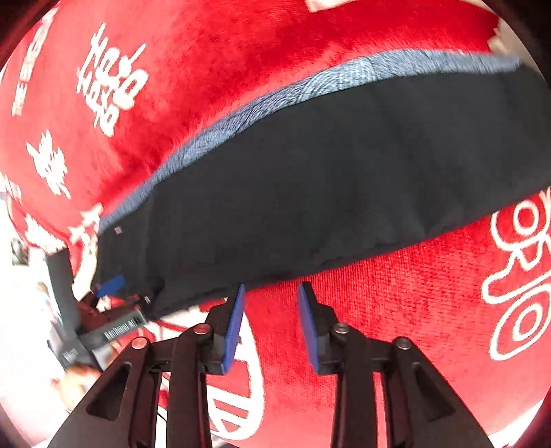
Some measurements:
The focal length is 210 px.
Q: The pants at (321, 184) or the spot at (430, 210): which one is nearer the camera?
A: The spot at (430, 210)
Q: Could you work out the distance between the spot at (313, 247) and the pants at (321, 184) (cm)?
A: 5.4 cm
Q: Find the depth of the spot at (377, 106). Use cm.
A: 15.3 cm
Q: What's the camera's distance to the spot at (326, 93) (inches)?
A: 6.9 in
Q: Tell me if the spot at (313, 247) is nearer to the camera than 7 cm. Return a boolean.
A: False
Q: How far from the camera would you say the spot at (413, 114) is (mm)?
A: 137 mm
